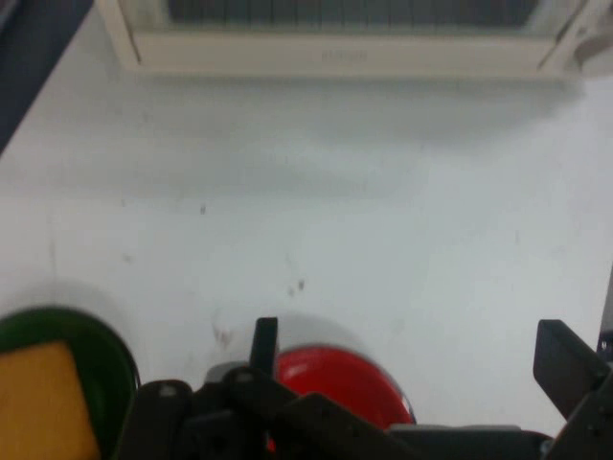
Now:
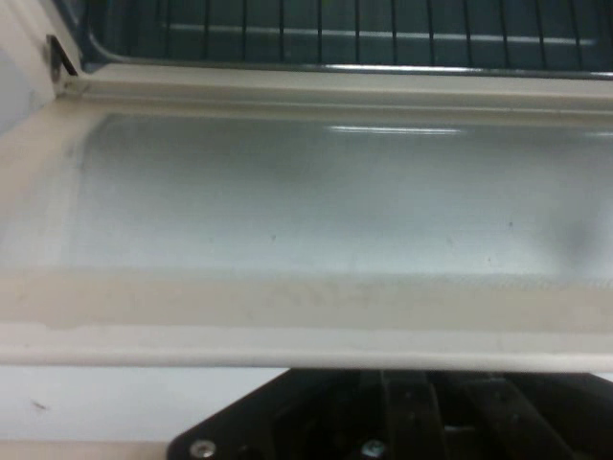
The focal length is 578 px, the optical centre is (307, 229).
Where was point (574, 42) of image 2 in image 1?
[457, 21]
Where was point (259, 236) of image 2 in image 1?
[259, 148]
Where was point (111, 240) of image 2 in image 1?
[165, 151]
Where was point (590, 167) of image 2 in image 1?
[473, 102]
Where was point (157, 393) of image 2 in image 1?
[200, 239]
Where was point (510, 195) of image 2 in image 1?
[421, 121]
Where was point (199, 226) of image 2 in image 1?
[221, 142]
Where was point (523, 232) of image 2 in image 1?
[428, 143]
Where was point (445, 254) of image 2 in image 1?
[379, 157]
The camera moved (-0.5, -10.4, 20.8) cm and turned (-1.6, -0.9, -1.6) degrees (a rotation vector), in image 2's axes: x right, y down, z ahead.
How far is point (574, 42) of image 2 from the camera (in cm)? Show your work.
Same point in image 1: (457, 21)
Lens distortion: small
Without the rotation = (457, 21) rotated by (1.6, 0.9, 1.6) degrees = (474, 6)
Shift in x = 474 − 574 = -100 px
Pixels from centre = 474 − 307 = 167 px
Depth = (focal length × move right − pixels from centre × move ahead) / shift = (578 × (-0.5) − 167 × 20.8) / (-100) = (-289 − 3473.6) / (-100) = -3762.6 / (-100) = 37.6 cm
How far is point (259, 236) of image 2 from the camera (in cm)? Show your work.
Same point in image 1: (259, 148)
Lens distortion: small
Without the rotation = (259, 148) rotated by (1.6, 0.9, 1.6) degrees = (270, 130)
Shift in y = 130 − 236 = -106 px
Pixels from centre = 130 − 229 = -99 px
Depth = (focal length × move down − pixels from centre × move ahead) / shift = (578 × (-10.4) − (-99) × 20.8) / (-106) = (-6011.2 − (-2059.2)) / (-106) = -3952 / (-106) = 37.3 cm
